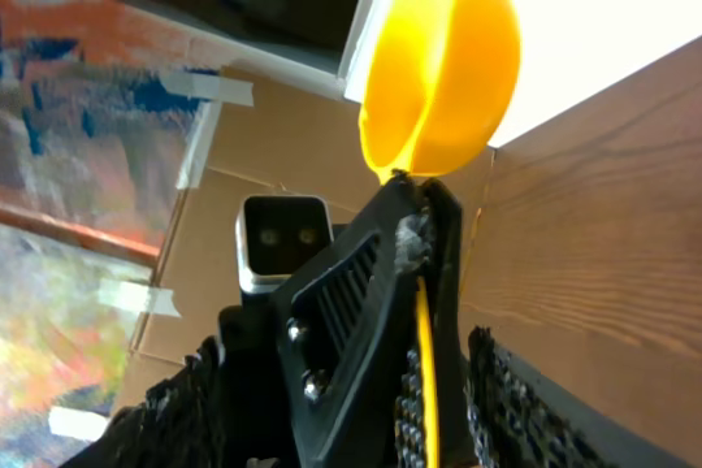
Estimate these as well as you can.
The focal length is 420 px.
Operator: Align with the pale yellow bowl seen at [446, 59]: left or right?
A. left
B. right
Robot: B. right
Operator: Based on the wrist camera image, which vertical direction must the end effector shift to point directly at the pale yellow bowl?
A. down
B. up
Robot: B. up
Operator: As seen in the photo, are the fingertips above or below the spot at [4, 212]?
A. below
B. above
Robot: A. below
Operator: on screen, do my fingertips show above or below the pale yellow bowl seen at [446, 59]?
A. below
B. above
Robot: A. below
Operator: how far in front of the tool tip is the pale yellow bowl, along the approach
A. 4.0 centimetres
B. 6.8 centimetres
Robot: A. 4.0 centimetres
